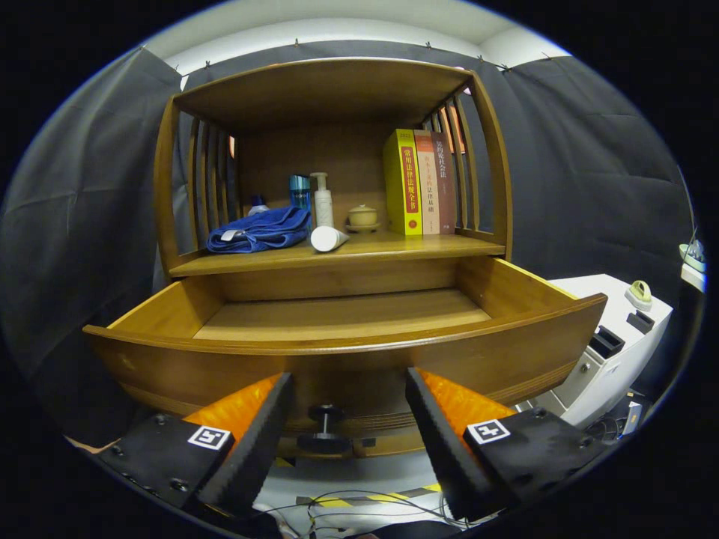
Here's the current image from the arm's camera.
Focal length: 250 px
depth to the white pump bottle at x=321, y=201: 24 inches
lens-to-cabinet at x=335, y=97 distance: 16 inches
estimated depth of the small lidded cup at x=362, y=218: 23 inches
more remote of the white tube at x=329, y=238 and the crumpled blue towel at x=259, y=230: the crumpled blue towel
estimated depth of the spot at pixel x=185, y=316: 12 inches
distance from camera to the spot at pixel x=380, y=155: 24 inches
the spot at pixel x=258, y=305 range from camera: 18 inches
